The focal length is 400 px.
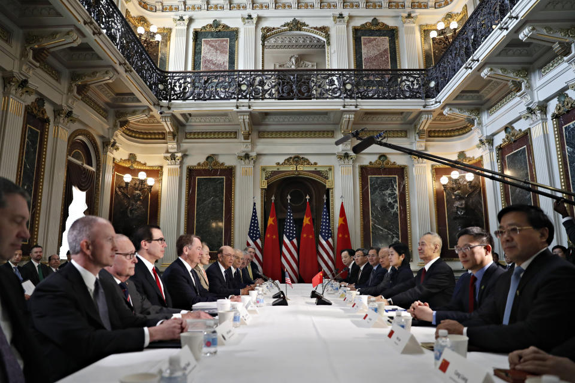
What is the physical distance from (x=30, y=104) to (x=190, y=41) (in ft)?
16.9

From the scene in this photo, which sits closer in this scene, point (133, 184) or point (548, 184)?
point (548, 184)

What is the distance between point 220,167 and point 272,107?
6.52ft

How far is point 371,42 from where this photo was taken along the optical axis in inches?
404

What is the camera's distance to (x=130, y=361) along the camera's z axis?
1577 mm

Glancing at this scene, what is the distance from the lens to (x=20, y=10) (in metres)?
5.36

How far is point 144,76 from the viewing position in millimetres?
8203

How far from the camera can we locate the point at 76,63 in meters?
6.66

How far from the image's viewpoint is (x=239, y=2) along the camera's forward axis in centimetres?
1049

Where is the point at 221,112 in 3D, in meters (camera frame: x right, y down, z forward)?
(-1.46, -1.75, 8.93)

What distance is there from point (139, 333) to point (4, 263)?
4.30 meters

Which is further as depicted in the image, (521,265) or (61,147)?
(61,147)

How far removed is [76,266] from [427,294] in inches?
115

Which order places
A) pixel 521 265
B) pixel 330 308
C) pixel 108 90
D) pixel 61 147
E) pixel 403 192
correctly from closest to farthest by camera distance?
1. pixel 521 265
2. pixel 330 308
3. pixel 61 147
4. pixel 108 90
5. pixel 403 192

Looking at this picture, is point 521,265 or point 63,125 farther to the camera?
point 63,125

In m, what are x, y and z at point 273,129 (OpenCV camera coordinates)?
(-0.34, -1.50, 9.76)

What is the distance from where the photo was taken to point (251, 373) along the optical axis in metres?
1.40

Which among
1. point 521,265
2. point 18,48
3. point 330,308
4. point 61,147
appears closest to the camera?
point 521,265

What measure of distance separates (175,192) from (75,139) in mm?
2501

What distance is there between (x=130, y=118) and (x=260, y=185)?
10.4ft

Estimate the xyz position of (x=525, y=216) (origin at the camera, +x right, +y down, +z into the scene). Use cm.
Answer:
(120, 13, 204)

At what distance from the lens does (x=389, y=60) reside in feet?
33.2

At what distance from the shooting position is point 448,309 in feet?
10.3
